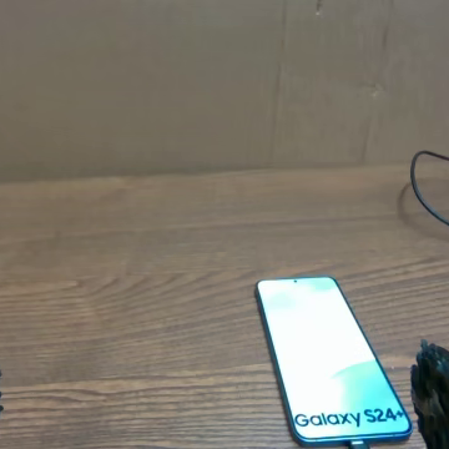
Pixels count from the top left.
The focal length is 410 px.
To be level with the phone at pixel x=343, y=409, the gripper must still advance 0.11 metres.
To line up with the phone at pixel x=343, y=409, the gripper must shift right.
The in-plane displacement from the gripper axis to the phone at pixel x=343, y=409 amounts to 0.10 metres right and 0.15 metres down.
